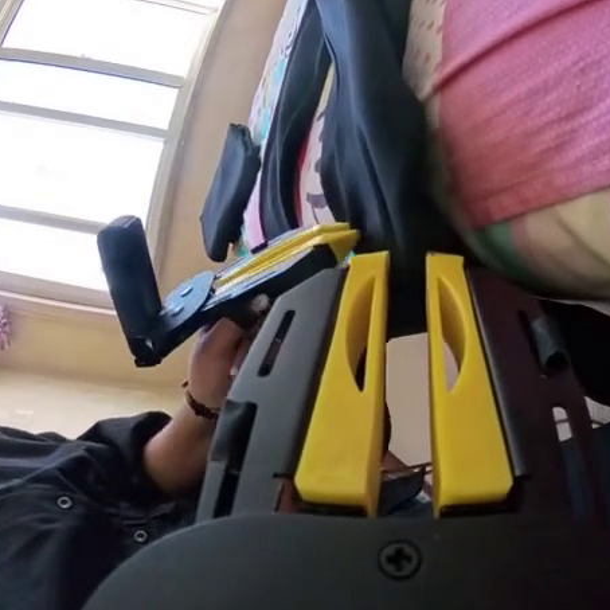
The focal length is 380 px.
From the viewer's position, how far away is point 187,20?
1.690m

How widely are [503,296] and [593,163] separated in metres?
0.070

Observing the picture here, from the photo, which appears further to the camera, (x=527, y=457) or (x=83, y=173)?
(x=83, y=173)

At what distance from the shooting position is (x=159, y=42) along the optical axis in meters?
1.687

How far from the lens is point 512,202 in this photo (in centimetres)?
14.4

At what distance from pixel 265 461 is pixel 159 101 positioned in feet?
6.968

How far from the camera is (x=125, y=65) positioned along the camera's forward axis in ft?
5.442

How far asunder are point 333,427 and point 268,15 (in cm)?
210.4

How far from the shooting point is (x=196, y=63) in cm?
162.0

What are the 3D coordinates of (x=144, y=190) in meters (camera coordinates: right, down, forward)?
(-0.832, -0.551, 1.813)

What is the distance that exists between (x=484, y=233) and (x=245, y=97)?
1774mm

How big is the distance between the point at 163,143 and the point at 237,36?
0.635 metres

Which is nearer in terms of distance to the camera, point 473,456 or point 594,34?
point 473,456

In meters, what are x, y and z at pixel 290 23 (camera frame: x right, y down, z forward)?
(-0.089, -0.833, 0.957)

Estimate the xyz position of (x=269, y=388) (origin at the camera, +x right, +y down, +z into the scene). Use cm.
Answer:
(-0.8, 1.8, 8.2)

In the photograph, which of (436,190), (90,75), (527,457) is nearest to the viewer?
(527,457)

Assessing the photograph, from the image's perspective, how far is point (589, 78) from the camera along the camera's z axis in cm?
9.1

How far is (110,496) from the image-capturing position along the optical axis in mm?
396

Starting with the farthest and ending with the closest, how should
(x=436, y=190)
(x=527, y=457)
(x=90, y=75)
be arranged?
(x=90, y=75), (x=436, y=190), (x=527, y=457)

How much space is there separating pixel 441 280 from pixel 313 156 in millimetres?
350

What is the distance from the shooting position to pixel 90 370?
1670mm

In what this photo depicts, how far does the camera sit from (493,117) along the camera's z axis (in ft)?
0.455

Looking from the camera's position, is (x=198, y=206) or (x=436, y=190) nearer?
(x=436, y=190)
